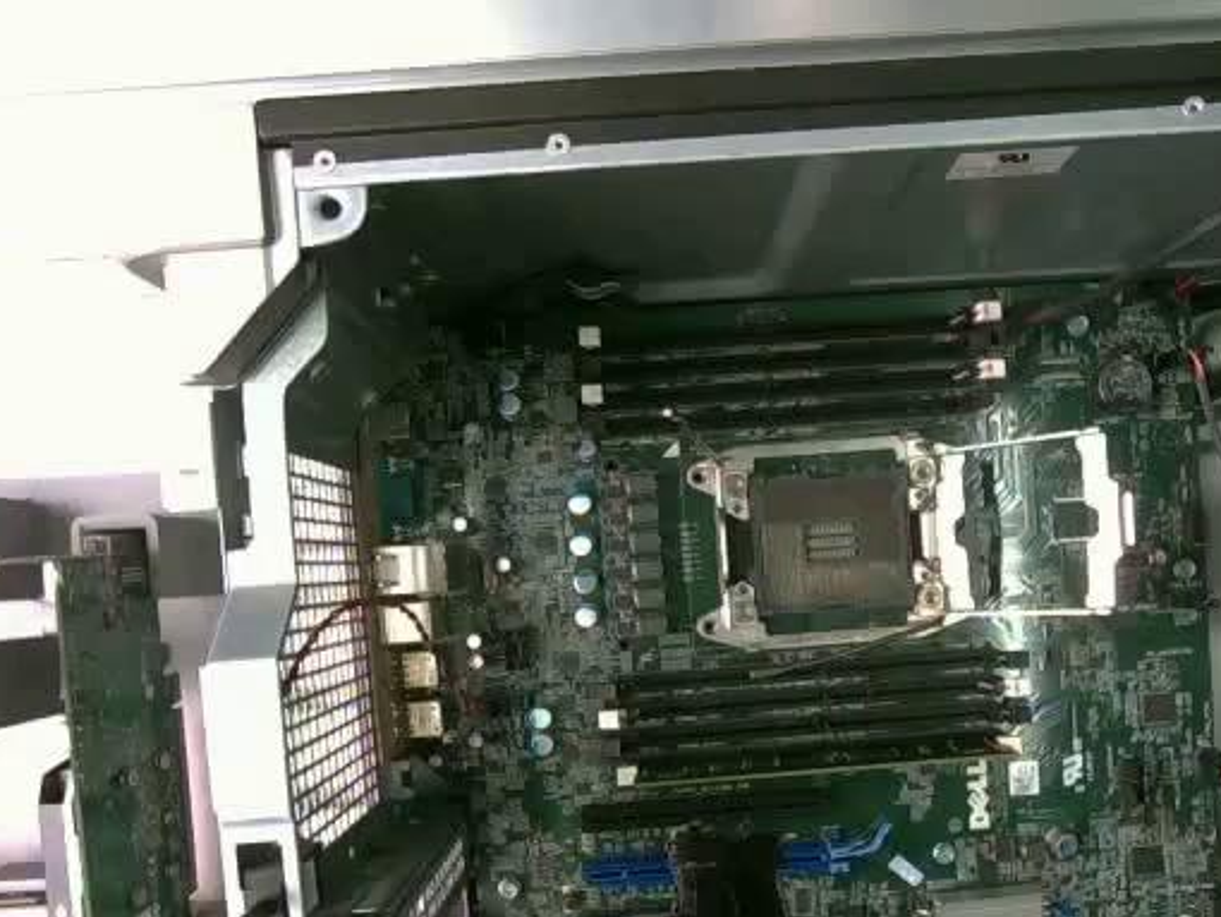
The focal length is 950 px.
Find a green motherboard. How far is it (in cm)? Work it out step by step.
Location: (872, 719)
Edges: (393, 674), (1204, 642)
Size in pixels = √((1204 - 393)² + (674 - 642)²) = 812 px
True size ≈ 30.1 cm
Distance from the camera = focal length × true size / size in pixels = 950 × 30.1 / 812 = 35.2 cm
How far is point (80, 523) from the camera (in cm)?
32.2
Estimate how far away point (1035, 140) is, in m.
0.204
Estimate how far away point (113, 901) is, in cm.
30.2
